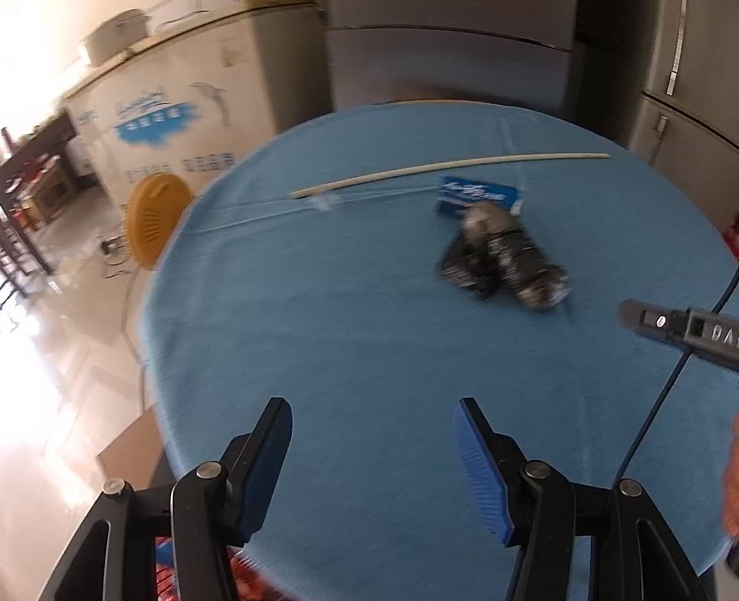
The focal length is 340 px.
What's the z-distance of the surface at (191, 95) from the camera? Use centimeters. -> approximately 83.8 centimeters
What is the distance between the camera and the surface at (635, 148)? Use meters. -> approximately 0.627 meters
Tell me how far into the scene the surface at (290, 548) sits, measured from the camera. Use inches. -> approximately 6.6 inches
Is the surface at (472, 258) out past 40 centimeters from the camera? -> no
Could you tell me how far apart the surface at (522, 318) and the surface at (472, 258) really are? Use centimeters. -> approximately 6.9 centimeters
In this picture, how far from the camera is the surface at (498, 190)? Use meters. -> approximately 0.322 meters
